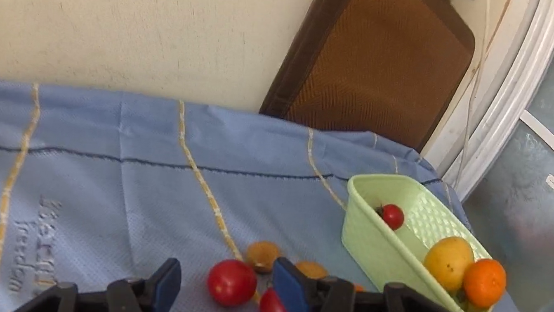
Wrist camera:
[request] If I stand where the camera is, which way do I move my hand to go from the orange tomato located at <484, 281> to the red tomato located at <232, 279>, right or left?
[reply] left
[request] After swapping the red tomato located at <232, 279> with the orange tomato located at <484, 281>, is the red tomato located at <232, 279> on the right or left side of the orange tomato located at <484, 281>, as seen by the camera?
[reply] right
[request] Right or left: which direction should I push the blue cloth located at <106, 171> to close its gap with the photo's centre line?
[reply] right
